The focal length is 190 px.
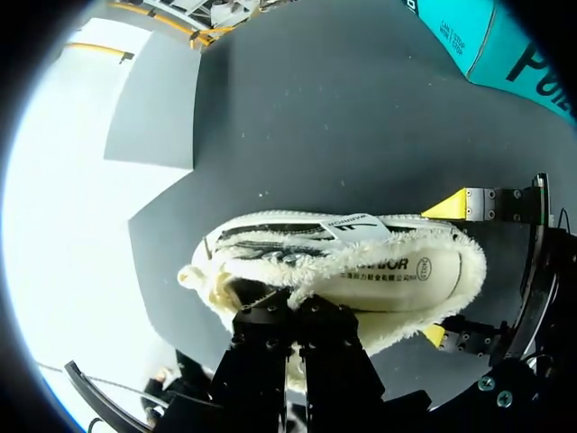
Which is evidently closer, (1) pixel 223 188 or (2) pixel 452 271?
(2) pixel 452 271

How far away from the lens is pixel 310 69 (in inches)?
6.39

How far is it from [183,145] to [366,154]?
0.801 ft

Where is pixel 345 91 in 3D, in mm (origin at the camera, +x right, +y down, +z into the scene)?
(51, -127, 150)

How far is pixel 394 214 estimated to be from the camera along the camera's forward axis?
0.468 feet

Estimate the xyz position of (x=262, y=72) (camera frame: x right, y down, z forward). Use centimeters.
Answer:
(-4.0, -19.3, 18.8)

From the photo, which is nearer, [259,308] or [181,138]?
[259,308]

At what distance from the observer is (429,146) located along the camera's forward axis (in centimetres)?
12.4

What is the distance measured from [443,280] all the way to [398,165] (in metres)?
0.099

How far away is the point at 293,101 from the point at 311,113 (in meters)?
0.028

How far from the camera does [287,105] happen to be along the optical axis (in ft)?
0.582

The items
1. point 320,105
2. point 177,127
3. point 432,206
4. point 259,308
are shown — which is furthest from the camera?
point 177,127

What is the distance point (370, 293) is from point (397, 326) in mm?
36

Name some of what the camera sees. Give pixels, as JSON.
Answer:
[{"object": "tongue", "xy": [260, 270]}]

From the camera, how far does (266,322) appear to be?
0.076m

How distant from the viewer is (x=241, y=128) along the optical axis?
8.06 inches

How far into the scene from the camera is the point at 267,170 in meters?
0.192

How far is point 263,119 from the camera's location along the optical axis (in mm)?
190
